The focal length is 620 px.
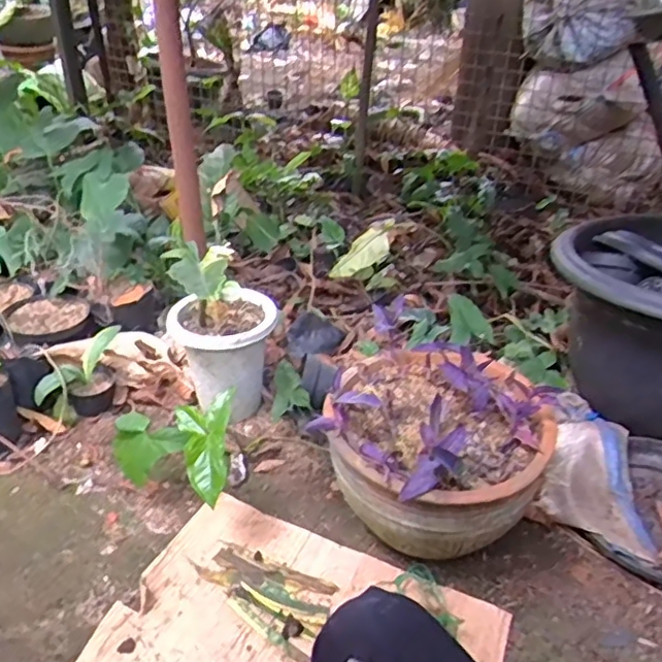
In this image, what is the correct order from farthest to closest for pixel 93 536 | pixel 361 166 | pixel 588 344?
pixel 361 166, pixel 588 344, pixel 93 536

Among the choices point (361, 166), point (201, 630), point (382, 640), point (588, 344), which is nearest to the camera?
point (382, 640)

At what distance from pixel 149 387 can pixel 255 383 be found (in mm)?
232

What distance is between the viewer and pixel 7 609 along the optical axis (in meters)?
0.87

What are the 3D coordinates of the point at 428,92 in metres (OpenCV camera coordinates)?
(0.415, -1.016, 2.622)

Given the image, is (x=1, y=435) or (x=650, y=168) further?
(x=650, y=168)

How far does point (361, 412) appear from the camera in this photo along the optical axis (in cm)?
95.6

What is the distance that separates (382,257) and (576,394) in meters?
0.70

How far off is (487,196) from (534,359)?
2.578ft

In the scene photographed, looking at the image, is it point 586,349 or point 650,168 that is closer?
point 586,349

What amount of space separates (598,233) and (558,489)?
50.3 centimetres

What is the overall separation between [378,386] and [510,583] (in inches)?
14.11

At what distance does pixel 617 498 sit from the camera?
1.01 meters

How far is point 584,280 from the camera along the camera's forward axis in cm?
104.9

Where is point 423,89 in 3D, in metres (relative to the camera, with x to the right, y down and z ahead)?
(0.390, -1.022, 2.604)

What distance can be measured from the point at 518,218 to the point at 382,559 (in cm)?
131.6

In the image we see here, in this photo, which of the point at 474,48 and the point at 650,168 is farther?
the point at 474,48

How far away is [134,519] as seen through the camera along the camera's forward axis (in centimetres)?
104.3

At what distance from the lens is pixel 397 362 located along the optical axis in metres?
1.05

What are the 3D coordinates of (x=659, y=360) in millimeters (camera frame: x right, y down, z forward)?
(535, 48, 1004)

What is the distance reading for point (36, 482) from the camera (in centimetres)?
107.1

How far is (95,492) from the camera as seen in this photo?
3.516 ft

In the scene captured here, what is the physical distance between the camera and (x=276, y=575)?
921 mm
